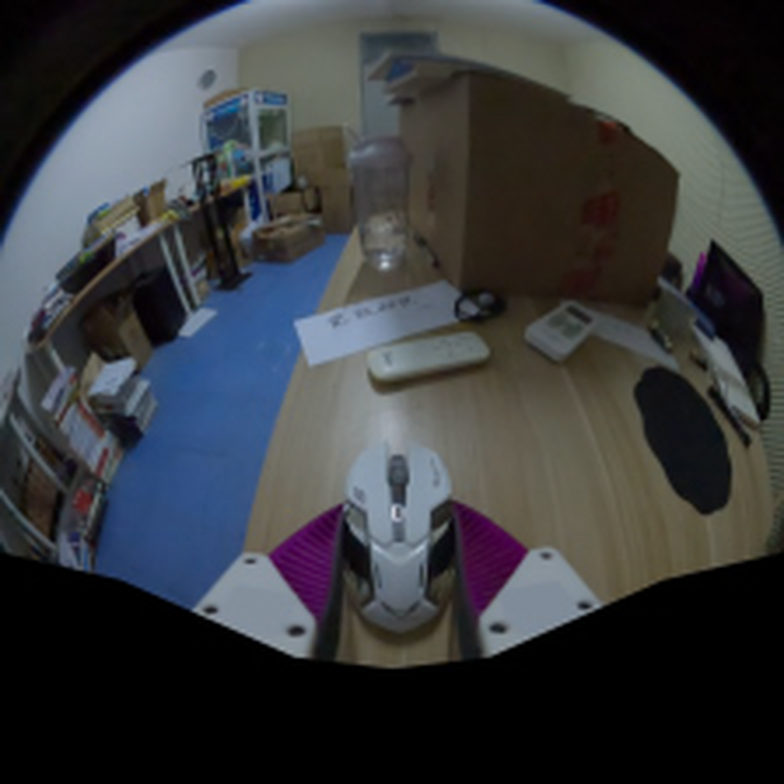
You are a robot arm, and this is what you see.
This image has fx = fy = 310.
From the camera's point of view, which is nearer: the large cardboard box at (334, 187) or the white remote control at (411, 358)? The white remote control is the nearer one.
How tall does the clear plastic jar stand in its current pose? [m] I'd say 0.201 m.
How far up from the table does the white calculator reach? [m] It's 0.018 m tall.
